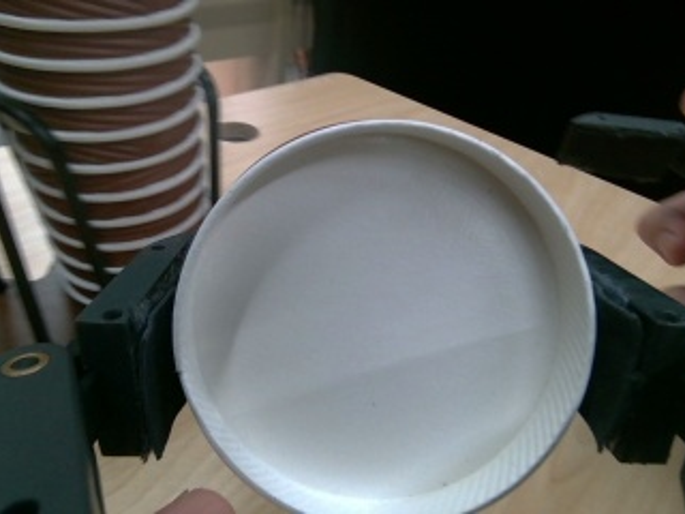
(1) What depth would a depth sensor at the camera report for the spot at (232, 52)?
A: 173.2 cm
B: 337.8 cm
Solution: A: 173.2 cm
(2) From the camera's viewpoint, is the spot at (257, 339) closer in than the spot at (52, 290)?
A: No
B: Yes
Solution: B: Yes
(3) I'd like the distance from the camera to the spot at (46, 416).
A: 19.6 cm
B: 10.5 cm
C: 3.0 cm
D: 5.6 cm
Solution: D: 5.6 cm
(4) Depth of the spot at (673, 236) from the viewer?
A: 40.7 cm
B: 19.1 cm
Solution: B: 19.1 cm
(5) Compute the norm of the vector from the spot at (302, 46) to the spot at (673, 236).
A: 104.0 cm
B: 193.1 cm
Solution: B: 193.1 cm
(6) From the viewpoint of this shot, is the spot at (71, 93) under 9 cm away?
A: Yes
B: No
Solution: B: No
